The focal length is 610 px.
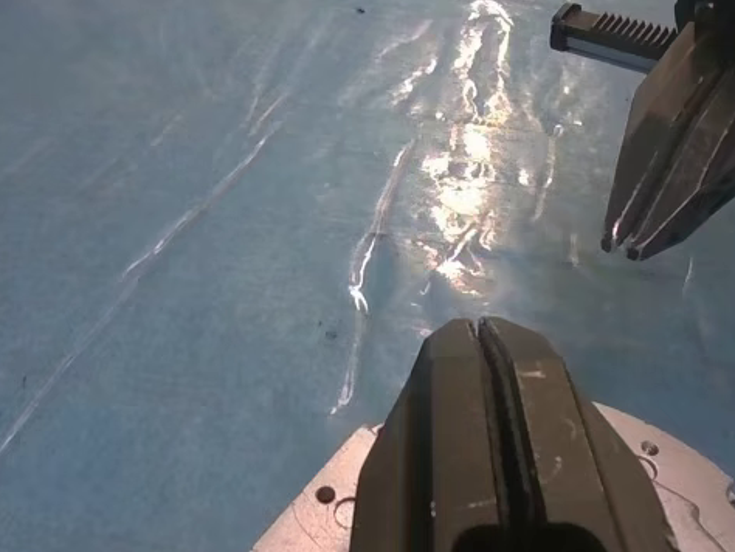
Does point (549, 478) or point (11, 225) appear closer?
point (549, 478)

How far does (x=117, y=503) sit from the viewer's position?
0.456ft

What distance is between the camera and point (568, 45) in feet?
0.68

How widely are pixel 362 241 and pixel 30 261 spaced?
0.341 feet

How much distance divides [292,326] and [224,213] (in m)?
0.06

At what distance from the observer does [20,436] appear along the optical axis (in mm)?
151

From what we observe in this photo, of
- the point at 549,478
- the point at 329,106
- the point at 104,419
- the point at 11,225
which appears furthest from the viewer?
the point at 329,106

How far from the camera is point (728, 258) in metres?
0.21

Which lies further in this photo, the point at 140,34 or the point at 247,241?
the point at 140,34

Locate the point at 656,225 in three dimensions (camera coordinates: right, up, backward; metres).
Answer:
(0.059, 0.010, -0.120)

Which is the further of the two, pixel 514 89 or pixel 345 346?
pixel 514 89

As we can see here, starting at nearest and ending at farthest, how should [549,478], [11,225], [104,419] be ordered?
1. [549,478]
2. [104,419]
3. [11,225]

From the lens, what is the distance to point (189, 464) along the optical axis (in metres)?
0.15

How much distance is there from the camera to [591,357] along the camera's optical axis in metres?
0.18

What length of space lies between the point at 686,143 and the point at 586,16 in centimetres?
9.7

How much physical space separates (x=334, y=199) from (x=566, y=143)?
0.11 metres

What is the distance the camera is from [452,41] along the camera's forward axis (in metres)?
0.34

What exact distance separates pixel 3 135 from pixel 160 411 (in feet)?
0.50

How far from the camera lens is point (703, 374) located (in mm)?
173

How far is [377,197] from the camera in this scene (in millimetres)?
229

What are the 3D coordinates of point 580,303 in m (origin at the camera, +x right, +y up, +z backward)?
(0.069, -0.009, -0.193)

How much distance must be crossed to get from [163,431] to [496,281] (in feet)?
0.36

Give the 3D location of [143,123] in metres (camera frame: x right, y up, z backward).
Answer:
(-0.092, 0.063, -0.259)
